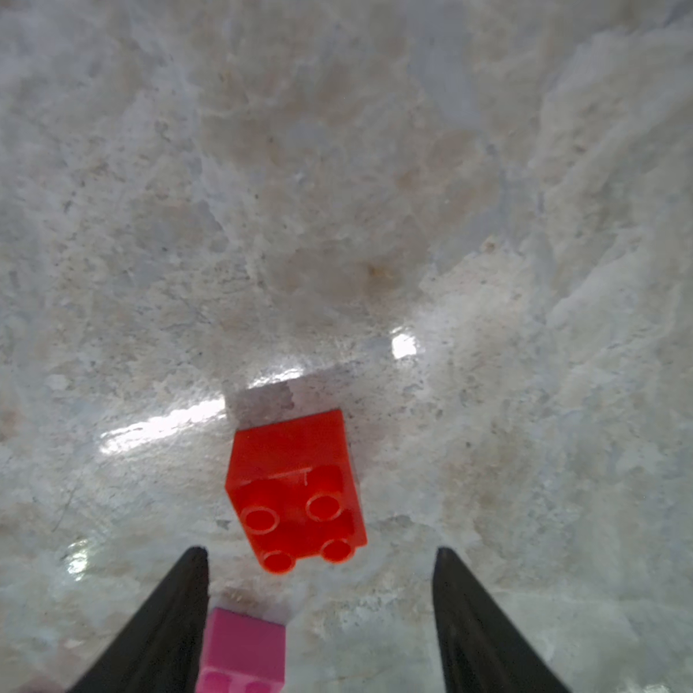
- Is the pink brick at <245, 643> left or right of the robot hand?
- left
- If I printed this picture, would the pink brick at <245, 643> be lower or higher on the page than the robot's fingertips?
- lower
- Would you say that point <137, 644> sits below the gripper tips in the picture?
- yes
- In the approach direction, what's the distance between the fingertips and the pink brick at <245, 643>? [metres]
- 0.023 metres
